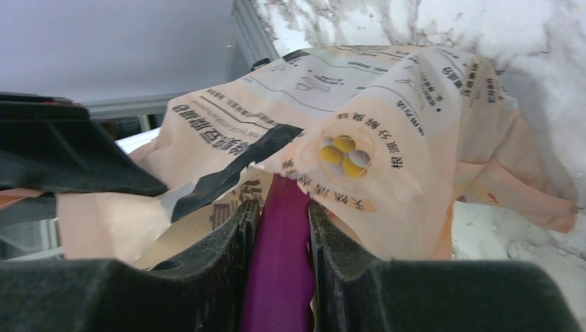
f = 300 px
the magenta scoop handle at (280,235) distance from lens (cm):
10
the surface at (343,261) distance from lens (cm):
7
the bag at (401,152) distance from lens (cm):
13
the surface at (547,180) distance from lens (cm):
20
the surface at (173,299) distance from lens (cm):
5
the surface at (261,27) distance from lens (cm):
52
